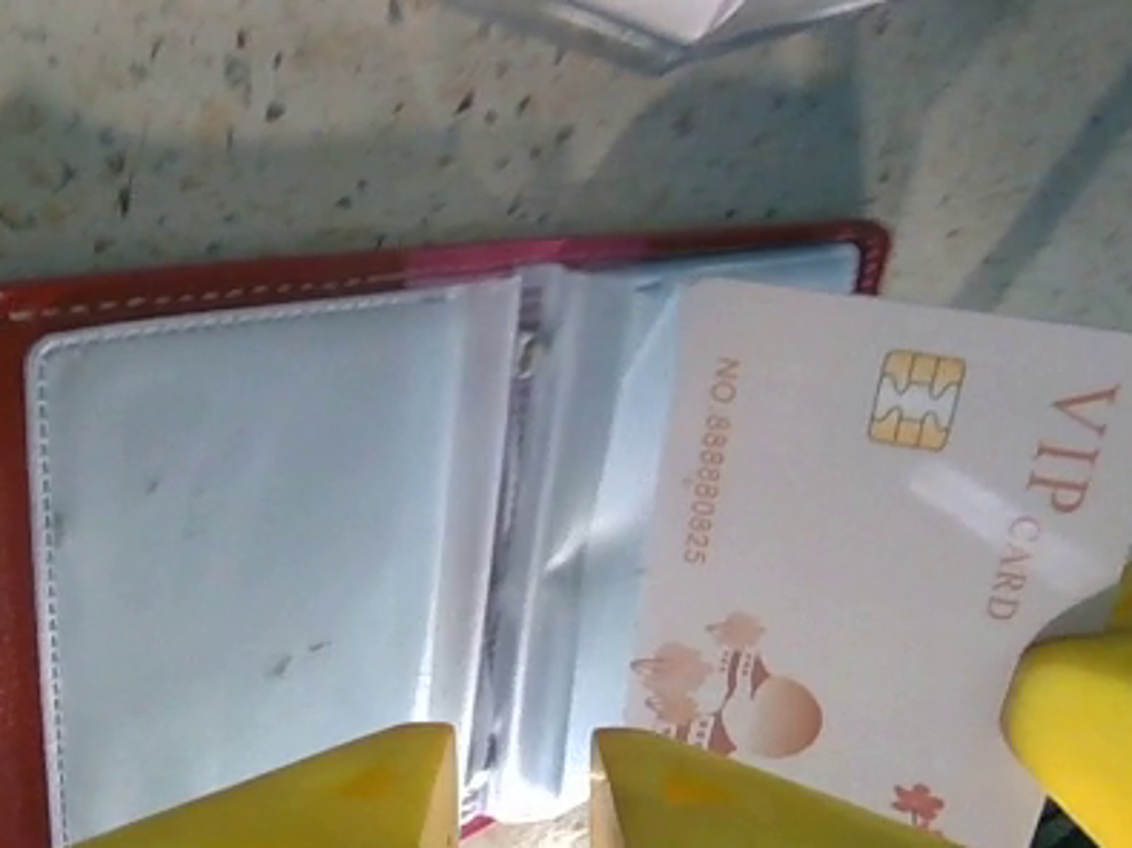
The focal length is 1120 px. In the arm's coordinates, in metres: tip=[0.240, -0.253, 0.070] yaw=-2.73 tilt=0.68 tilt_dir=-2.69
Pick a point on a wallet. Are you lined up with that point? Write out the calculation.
Wallet: pixel (204, 548)
Going straight down, the gripper lands at: (245, 524)
Error right in the picture ≈ -0.005 m
Error up in the picture ≈ -0.001 m
Picture right, in the arm's axes = (cos(yaw), sin(yaw)) = (cos(-2.73), sin(-2.73)) = (-0.916, -0.400)
Picture up, in the arm's axes = (-sin(yaw), cos(yaw)) = (0.400, -0.916)
Move = error right × picture right + error up × picture up = -0.005 × (-0.916, -0.400) + (-0.001) × (0.400, -0.916) = (0.004, 0.003) m
New position = tip + move = (0.240, -0.253) + (0.004, 0.003) = (0.244, -0.250) m
Length of the move = √(0.004² + 0.003²) = 0.005 m
Lined up (within 0.02 m)? 0.005 < 0.02, so yes
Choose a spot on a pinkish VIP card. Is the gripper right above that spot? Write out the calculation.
Pinkish VIP card: pixel (852, 522)
Going straight down, the gripper lands at: (245, 524)
Error right in the picture ≈ 0.057 m
Error up in the picture ≈ -0.001 m
Picture right, in the arm's axes = (cos(yaw), sin(yaw)) = (cos(-2.73), sin(-2.73)) = (-0.916, -0.400)
Picture up, in the arm's axes = (-sin(yaw), cos(yaw)) = (0.400, -0.916)
Move = error right × picture right + error up × picture up = 0.057 × (-0.916, -0.400) + (-0.001) × (0.400, -0.916) = (-0.053, -0.022) m
New position = tip + move = (0.240, -0.253) + (-0.053, -0.022) = (0.187, -0.275) m
Length of the move = √((-0.053)² + (-0.022)²) = 0.057 m
Lined up (within 0.02 m)? 0.057 ≥ 0.02, so no
